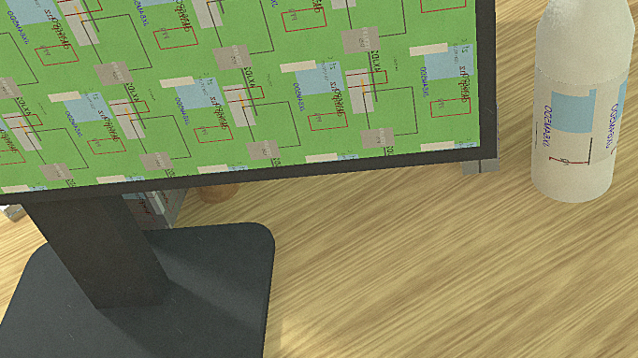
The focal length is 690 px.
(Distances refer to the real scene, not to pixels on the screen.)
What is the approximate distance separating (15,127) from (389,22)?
8.60 inches

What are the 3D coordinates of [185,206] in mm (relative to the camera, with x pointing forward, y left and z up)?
(611, 119, -24)

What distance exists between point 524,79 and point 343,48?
0.357 meters

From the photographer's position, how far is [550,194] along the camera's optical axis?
0.540 metres

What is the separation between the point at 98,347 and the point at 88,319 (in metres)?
0.030

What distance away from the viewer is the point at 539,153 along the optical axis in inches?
20.61

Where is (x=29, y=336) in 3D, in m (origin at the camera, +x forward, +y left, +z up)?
(0.528, 0.225, -0.122)

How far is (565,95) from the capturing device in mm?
466

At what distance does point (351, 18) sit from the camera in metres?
0.323

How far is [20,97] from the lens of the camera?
0.368m

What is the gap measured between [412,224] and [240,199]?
15.4 centimetres

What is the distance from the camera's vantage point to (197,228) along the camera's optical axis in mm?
575

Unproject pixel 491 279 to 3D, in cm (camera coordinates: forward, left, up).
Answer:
(50.0, -12.4, -7.2)

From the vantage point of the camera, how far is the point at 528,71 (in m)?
0.652

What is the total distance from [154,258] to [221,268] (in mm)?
53

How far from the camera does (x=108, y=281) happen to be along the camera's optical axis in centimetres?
50.7

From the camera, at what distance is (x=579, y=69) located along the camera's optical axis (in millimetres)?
447

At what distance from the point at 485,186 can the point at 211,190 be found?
0.229 metres
